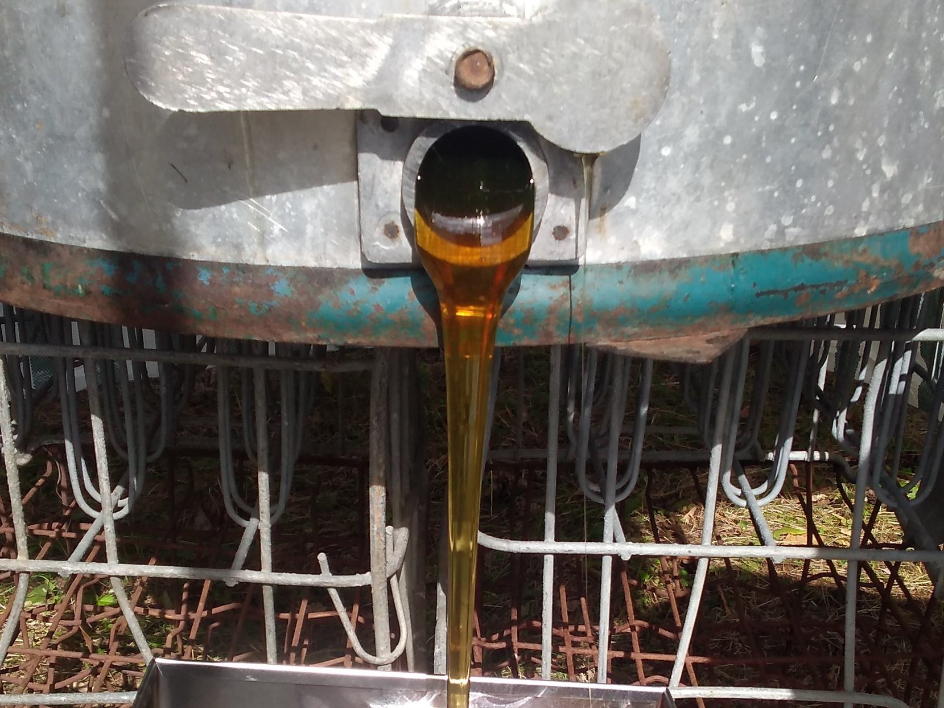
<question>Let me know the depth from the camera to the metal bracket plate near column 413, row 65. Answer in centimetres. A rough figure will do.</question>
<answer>~55 centimetres</answer>
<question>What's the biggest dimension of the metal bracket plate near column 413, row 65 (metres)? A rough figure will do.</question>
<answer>~0.17 metres</answer>
